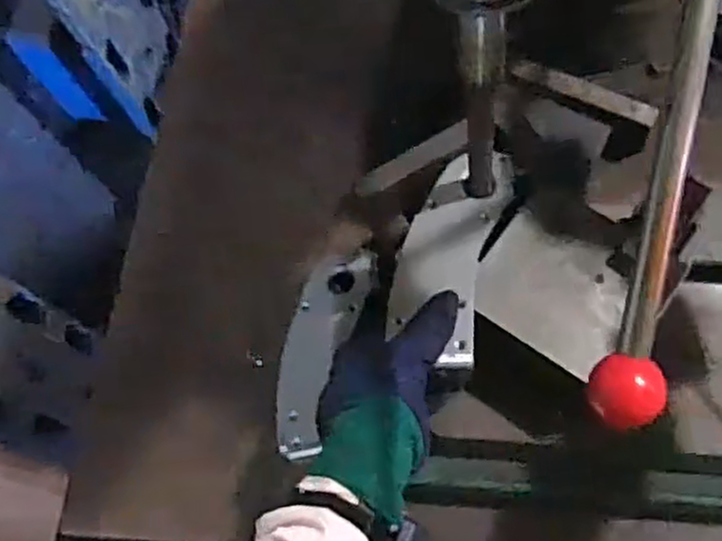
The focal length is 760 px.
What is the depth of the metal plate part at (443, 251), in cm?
55.4
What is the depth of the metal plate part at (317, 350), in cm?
64.2
